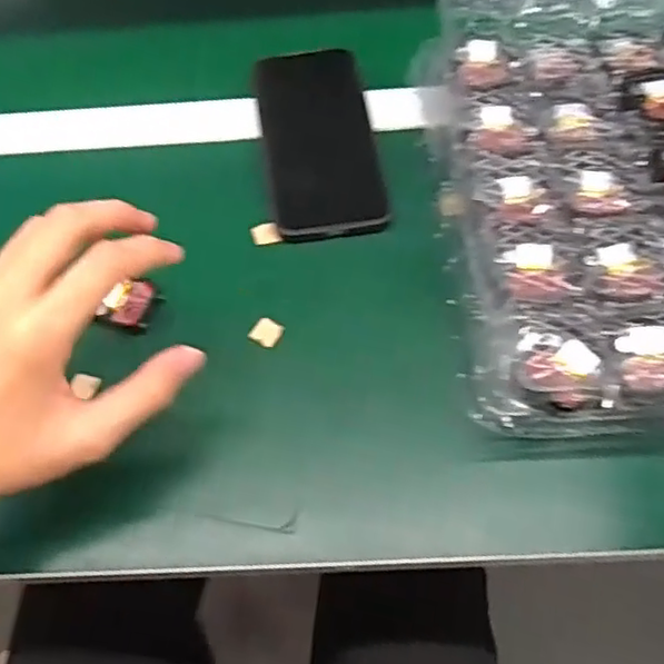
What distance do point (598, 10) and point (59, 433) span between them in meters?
0.438

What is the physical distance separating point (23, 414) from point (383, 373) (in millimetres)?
211

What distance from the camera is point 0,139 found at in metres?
0.482

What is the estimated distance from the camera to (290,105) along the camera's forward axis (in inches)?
19.93

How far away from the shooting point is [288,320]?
1.447 feet

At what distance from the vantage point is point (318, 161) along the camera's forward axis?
489 millimetres

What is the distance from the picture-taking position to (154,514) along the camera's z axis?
39.0cm

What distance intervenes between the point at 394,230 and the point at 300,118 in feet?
0.370

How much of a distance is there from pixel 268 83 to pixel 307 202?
0.108 meters

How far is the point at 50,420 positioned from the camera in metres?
0.312

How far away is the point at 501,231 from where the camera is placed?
398mm

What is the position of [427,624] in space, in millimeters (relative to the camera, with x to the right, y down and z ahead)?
(59, 194, 476)

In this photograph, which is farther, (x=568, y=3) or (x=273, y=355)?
(x=568, y=3)

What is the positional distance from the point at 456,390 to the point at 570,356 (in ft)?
0.233

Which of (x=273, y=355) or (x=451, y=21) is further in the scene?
(x=451, y=21)

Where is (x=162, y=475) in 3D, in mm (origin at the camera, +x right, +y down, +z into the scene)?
(-101, 83, 403)

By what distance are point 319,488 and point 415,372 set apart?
90 mm

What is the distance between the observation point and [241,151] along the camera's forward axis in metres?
0.501

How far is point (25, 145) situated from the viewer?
48.4 cm

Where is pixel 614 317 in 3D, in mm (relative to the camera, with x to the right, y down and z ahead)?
(143, -7, 383)
